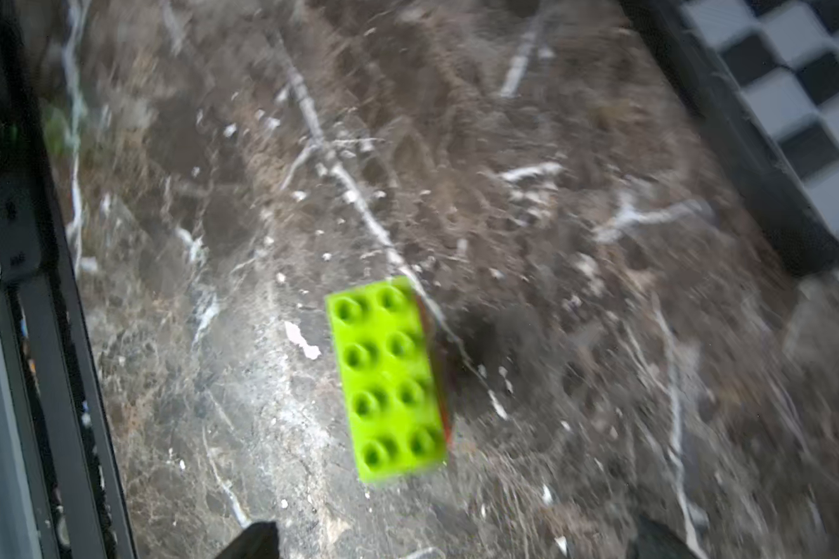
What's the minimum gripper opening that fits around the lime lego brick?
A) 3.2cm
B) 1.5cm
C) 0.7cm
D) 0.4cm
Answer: A
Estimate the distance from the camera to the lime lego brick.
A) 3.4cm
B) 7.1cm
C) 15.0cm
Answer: C
